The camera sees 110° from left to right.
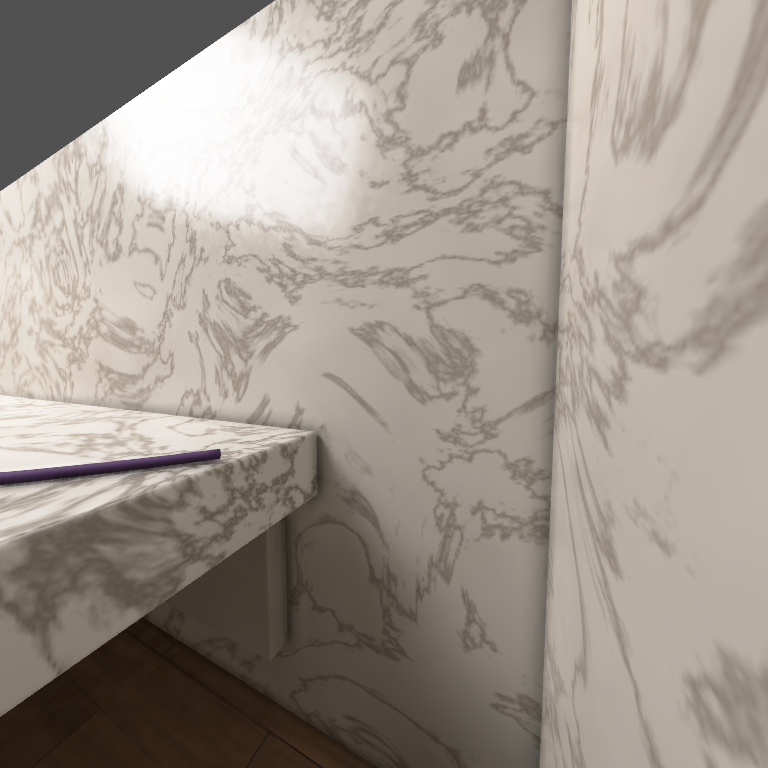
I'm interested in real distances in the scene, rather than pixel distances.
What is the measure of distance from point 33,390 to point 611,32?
81.73 inches

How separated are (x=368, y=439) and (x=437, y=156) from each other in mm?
542

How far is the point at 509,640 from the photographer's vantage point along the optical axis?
47.7cm

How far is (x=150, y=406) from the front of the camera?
2.848ft

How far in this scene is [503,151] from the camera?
436 millimetres

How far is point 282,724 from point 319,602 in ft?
1.150

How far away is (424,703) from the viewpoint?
0.549m

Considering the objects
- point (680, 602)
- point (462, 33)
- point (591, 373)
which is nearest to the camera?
point (680, 602)

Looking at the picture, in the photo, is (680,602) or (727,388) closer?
(727,388)

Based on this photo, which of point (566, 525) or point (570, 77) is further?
point (570, 77)

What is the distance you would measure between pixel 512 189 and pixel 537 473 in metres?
0.464

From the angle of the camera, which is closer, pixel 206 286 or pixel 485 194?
pixel 485 194

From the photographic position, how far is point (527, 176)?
16.74 inches

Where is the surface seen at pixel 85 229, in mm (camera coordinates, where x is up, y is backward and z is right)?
(553, -962, -1068)

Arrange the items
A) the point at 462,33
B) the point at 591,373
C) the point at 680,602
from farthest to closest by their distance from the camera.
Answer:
the point at 462,33, the point at 591,373, the point at 680,602

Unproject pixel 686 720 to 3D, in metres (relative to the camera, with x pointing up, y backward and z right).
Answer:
(-0.156, -0.124, 0.140)

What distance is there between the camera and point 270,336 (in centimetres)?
65.3

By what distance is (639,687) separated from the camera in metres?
0.164

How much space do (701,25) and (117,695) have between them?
4.845 ft

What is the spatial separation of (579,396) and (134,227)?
1.248 m

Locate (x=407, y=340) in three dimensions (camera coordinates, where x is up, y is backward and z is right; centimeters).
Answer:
(8.4, -51.8, 4.5)

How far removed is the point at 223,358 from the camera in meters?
0.722

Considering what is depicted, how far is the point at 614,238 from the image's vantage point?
0.220 meters
